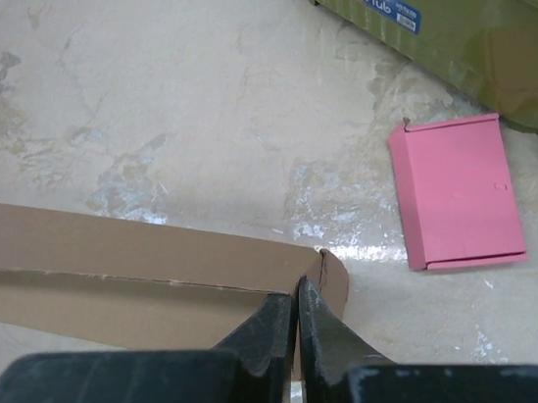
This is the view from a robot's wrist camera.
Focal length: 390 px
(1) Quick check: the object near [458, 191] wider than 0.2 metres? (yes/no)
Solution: No.
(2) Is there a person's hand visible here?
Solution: No, none is visible.
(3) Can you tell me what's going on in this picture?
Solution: A dark gripper is at the edge of a piece of brown cardboard on a pale, shiny floor, with a pink box and part of a green object nearby.
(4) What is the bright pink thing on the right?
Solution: It looks like a small pink cardboard box.
